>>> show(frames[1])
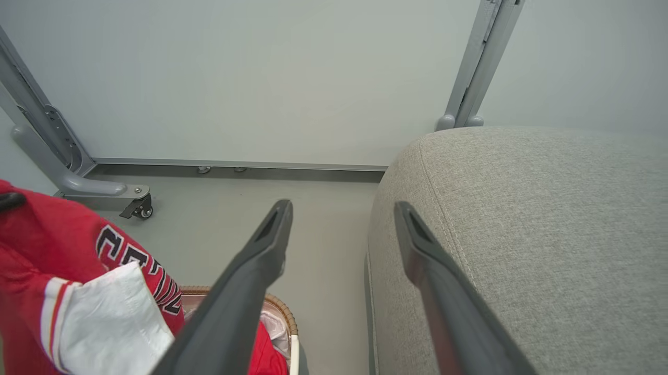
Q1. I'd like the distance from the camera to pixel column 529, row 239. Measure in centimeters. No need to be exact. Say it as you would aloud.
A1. Twenty centimetres

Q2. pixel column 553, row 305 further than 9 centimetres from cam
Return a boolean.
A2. True

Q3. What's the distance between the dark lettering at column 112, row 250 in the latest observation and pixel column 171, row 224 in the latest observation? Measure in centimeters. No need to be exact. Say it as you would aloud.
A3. Forty-seven centimetres

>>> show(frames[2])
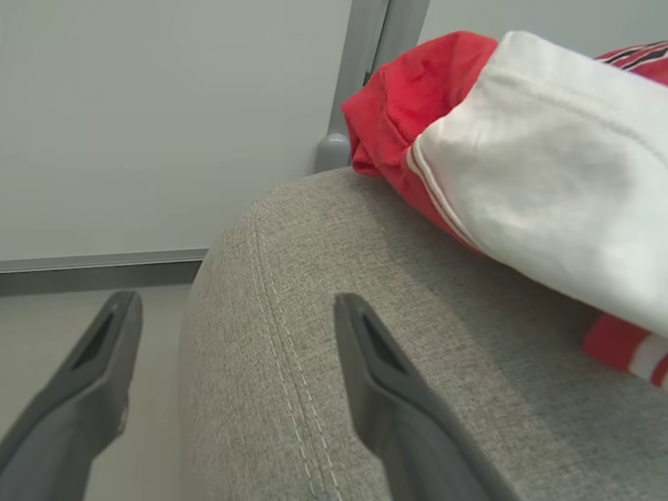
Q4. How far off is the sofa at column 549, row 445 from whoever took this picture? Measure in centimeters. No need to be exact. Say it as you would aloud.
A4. Sixteen centimetres

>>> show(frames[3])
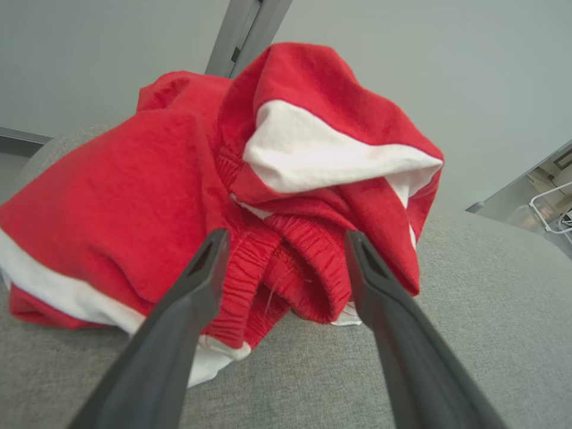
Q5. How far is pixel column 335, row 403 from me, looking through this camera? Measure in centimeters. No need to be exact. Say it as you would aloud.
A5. Seventeen centimetres

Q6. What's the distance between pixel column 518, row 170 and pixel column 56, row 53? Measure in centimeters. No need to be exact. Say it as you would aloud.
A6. One hundred twenty-one centimetres

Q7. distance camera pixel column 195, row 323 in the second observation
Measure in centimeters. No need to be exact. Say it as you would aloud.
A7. Twenty-seven centimetres

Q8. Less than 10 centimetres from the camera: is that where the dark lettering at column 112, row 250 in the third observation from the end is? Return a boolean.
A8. False

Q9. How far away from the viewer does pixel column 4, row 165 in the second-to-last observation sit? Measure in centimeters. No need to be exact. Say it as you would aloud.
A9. Forty-six centimetres

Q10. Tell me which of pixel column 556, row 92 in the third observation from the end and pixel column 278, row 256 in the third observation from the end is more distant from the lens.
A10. Pixel column 556, row 92 in the third observation from the end

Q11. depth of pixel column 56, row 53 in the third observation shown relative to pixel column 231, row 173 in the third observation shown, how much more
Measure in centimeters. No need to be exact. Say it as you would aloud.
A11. Twenty-six centimetres

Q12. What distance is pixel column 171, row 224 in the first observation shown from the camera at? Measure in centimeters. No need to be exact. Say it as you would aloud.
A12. Sixty-four centimetres

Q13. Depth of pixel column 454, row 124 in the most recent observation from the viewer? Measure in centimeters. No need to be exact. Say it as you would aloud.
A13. Seventy-one centimetres

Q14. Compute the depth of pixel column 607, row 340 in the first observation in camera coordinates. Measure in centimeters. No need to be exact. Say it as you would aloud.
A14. Fourteen centimetres

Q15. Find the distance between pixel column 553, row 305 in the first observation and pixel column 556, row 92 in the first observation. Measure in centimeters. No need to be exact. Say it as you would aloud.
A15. Sixty-two centimetres

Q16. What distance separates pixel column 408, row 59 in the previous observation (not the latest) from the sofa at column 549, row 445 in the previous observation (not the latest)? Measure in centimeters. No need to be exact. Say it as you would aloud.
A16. Nineteen centimetres

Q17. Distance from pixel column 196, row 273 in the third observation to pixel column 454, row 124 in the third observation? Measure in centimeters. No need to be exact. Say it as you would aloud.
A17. Eighty centimetres

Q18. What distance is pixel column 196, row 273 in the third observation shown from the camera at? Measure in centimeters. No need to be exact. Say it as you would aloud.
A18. Eight centimetres

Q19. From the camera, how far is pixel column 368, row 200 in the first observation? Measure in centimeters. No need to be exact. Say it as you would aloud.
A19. Seventy-two centimetres

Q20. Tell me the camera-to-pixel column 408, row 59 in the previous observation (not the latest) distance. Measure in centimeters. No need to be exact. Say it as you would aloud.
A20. Twenty-six centimetres

